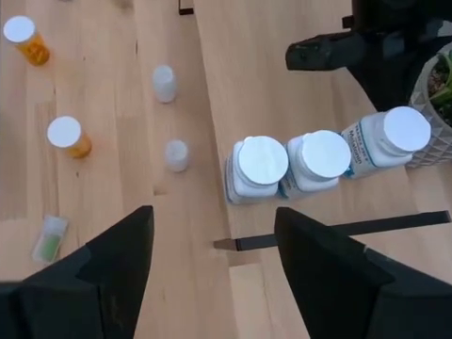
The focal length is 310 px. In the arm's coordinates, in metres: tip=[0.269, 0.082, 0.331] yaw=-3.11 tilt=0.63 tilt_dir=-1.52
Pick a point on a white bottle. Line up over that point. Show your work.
White bottle: pixel (389, 135)
Spot straight below the gripper: (197, 246)
Error right in the picture ≈ 0.151 m
Error up in the picture ≈ 0.082 m
Picture right, in the arm's axes = (cos(yaw), sin(yaw)) = (cos(-3.11), sin(-3.11)) = (-1.000, -0.032)
Picture up, in the arm's axes = (-sin(yaw), cos(yaw)) = (0.032, -1.000)
Move = error right · picture right + error up · picture up = 0.151 · (-1.000, -0.032) + 0.082 · (0.032, -1.000) = (-0.148, -0.087) m
New position = tip + move = (0.269, 0.082) + (-0.148, -0.087) = (0.121, -0.005) m
Length of the move = √((-0.148)² + (-0.087)²) = 0.172 m
Lined up to begin with (within 0.02 m)? 0.172 ≥ 0.02, so no
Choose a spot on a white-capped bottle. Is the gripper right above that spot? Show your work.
White-capped bottle: pixel (257, 160)
Spot straight below the gripper: (197, 246)
Error right in the picture ≈ 0.042 m
Error up in the picture ≈ 0.059 m
Picture right, in the arm's axes = (cos(yaw), sin(yaw)) = (cos(-3.11), sin(-3.11)) = (-1.000, -0.032)
Picture up, in the arm's axes = (-sin(yaw), cos(yaw)) = (0.032, -1.000)
Move = error right · picture right + error up · picture up = 0.042 · (-1.000, -0.032) + 0.059 · (0.032, -1.000) = (-0.040, -0.060) m
New position = tip + move = (0.269, 0.082) + (-0.040, -0.060) = (0.229, 0.022) m
Length of the move = √((-0.040)² + (-0.060)²) = 0.072 m
Lined up (within 0.02 m)? 0.072 ≥ 0.02, so no
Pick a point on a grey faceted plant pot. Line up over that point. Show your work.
Grey faceted plant pot: pixel (449, 146)
Spot straight below the gripper: (197, 246)
Error right in the picture ≈ 0.316 m
Error up in the picture ≈ 0.121 m
Picture right, in the arm's axes = (cos(yaw), sin(yaw)) = (cos(-3.11), sin(-3.11)) = (-1.000, -0.032)
Picture up, in the arm's axes = (-sin(yaw), cos(yaw)) = (0.032, -1.000)
Move = error right · picture right + error up · picture up = 0.316 · (-1.000, -0.032) + 0.121 · (0.032, -1.000) = (-0.312, -0.131) m
New position = tip + move = (0.269, 0.082) + (-0.312, -0.131) = (-0.043, -0.049) m
Length of the move = √((-0.312)² + (-0.131)²) = 0.338 m
Lined up to begin with (within 0.02 m)? 0.338 ≥ 0.02, so no
